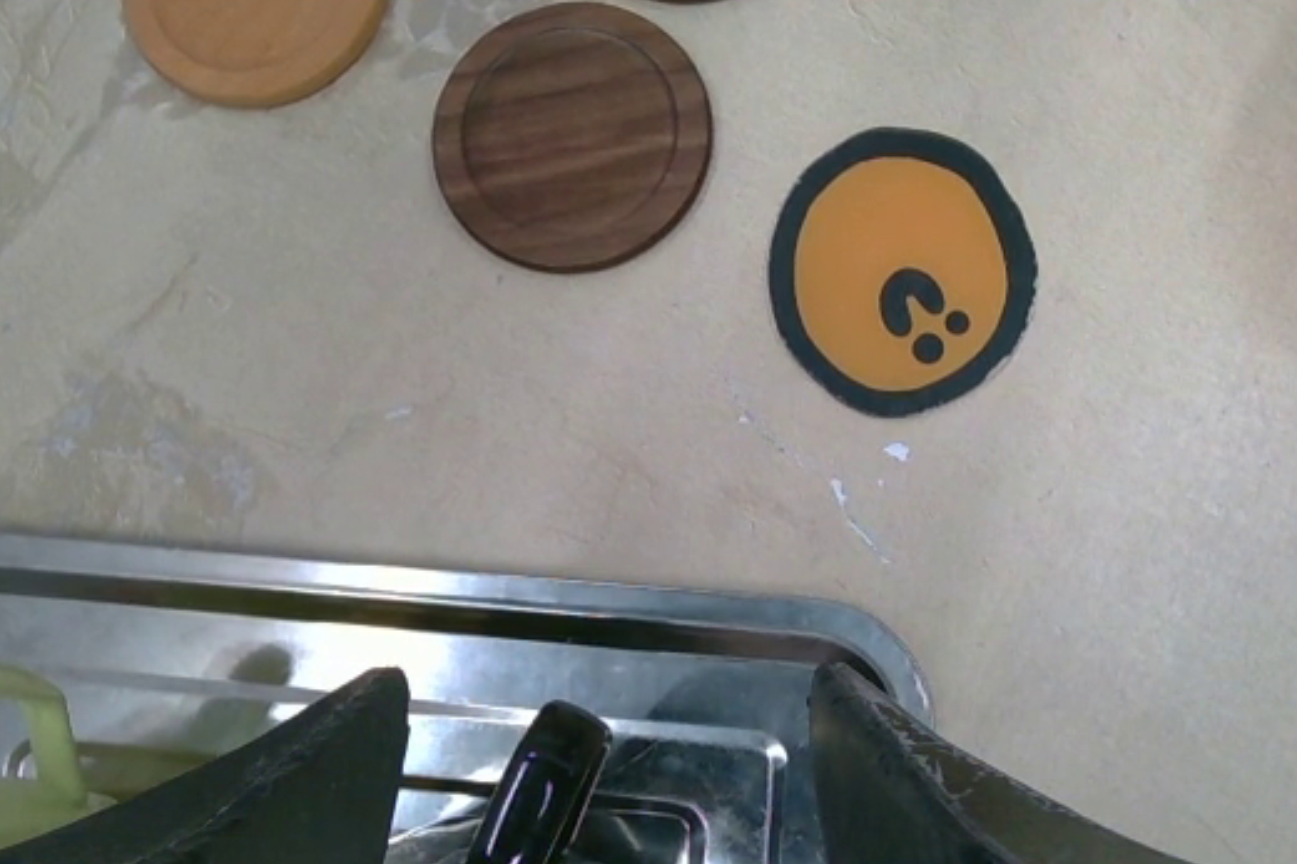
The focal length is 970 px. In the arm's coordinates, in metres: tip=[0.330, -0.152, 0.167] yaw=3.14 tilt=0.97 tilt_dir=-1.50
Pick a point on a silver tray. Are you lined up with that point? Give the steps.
Silver tray: at (180, 651)
Going straight down, the gripper lands at: (680, 676)
Offset right in the picture ≈ -0.159 m
Offset up in the picture ≈ 0.008 m
Picture right, in the arm's axes = (cos(yaw), sin(yaw)) = (cos(3.14), sin(3.14)) = (-1.000, 0.002)
Picture up, in the arm's axes = (-sin(yaw), cos(yaw)) = (-0.002, -1.000)
Move = offset right · picture right + offset up · picture up = -0.159 · (-1.000, 0.002) + 0.008 · (-0.002, -1.000) = (0.159, -0.008) m
New position = tip + move = (0.330, -0.152) + (0.159, -0.008) = (0.489, -0.160) m
Distance to move = √(0.159² + (-0.008)²) = 0.159 m
Lined up (within 0.02 m)? 0.159 ≥ 0.02, so no
